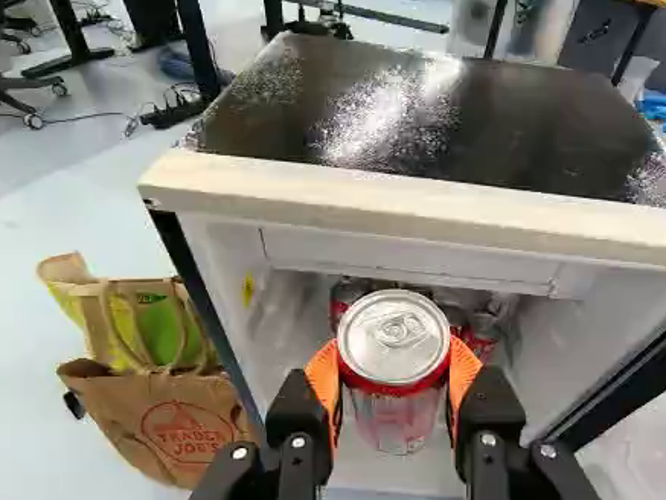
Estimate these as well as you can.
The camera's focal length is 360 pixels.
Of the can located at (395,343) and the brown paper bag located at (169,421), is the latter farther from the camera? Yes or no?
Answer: yes
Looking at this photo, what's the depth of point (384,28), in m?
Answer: It's about 3.761 metres away.
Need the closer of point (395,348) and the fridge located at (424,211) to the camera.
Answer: Point (395,348) sits closer.
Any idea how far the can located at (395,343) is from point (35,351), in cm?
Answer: approx 131.0 centimetres
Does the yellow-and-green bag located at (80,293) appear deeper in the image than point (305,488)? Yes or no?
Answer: yes
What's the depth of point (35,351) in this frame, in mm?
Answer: The depth is 1132 millimetres.
